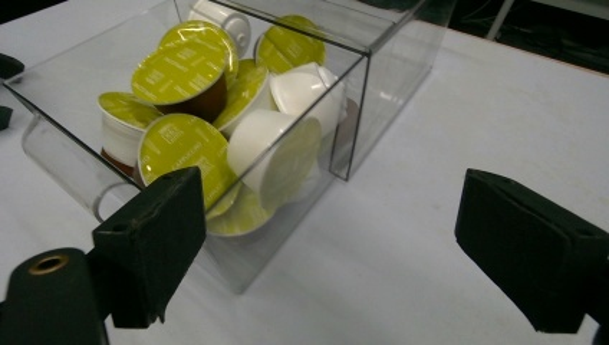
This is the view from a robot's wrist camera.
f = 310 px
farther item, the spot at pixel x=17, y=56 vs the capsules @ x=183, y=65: The spot at pixel x=17, y=56.
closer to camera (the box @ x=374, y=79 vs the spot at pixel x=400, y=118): The box @ x=374, y=79.
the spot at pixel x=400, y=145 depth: 27.1 cm.
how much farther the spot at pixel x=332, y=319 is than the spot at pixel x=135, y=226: 12.3 cm.
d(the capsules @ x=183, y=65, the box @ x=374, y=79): 10.8 cm.
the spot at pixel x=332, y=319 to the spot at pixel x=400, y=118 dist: 18.9 cm.
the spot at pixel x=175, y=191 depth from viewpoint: 7.5 cm.
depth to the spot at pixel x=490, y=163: 26.0 cm.
